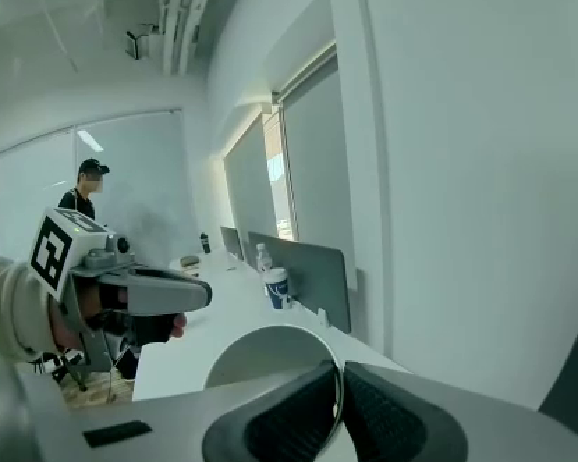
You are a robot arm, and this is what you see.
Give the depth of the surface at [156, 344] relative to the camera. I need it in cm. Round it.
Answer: Approximately 66 cm.
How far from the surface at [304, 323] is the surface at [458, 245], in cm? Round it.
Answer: 50 cm
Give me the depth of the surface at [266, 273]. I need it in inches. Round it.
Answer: That's 30 in.
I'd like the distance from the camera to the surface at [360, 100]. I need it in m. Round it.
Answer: Its depth is about 0.44 m.
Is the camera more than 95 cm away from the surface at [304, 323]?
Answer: No.
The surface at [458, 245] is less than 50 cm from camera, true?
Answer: Yes.
